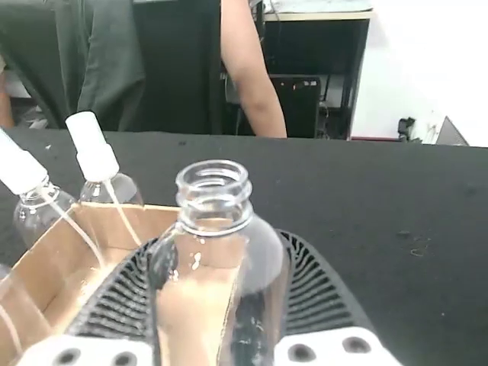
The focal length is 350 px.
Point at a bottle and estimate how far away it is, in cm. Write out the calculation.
Position in the image: (231, 257)
Edge pixels: (149, 262), (288, 262)
Apparent span = 288 - 149 = 139 px
Real span ≈ 4.4 cm
Depth = focal length * real span / apparent span = 350 * 4.4 / 139 = 11.1 cm
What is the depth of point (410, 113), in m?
1.744
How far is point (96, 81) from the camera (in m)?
0.578
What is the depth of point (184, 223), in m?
0.106
